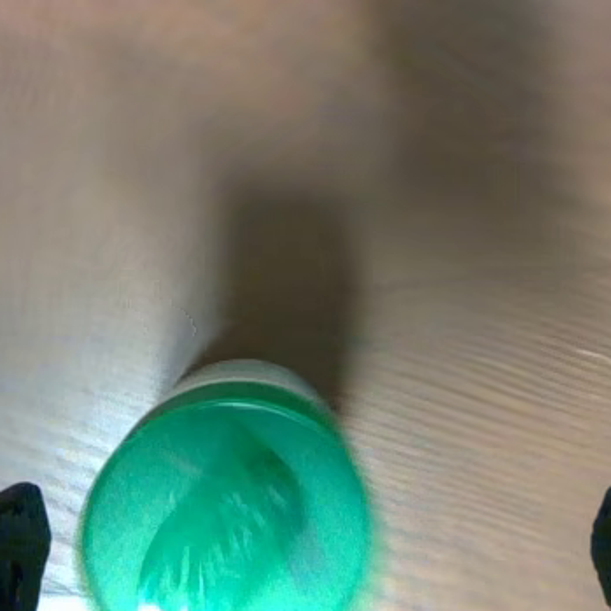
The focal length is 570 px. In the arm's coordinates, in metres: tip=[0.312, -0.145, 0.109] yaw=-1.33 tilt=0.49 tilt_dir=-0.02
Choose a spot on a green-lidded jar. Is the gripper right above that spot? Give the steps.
Green-lidded jar: pixel (230, 517)
Spot straight below the gripper: (295, 465)
Error right in the image ≈ -0.015 m
Error up in the image ≈ -0.011 m
Image right, in the arm's axes = (cos(yaw), sin(yaw)) = (cos(-1.33), sin(-1.33)) = (0.238, -0.971)
Image up, in the arm's axes = (-sin(yaw), cos(yaw)) = (0.971, 0.238)
Move = error right × image right + error up × image up = -0.015 × (0.238, -0.971) + (-0.011) × (0.971, 0.238) = (-0.014, 0.012) m
Goal = tip + move = (0.312, -0.145) + (-0.014, 0.012) = (0.298, -0.133) m
Distance to move = √((-0.014)² + 0.012²) = 0.018 m
Lined up (within 0.02 m)? 0.018 < 0.02, so yes
